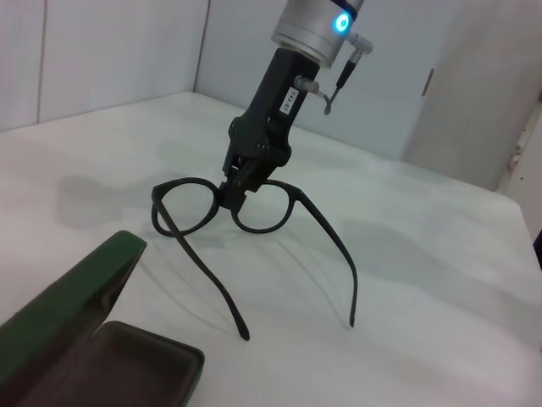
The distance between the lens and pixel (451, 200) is 73.7 cm.
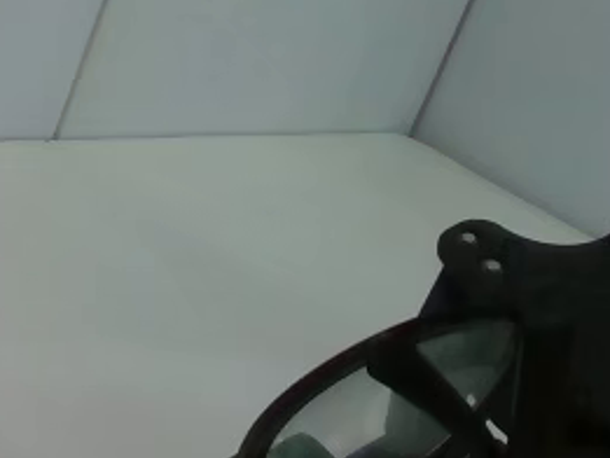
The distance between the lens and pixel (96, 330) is 51.4 cm.
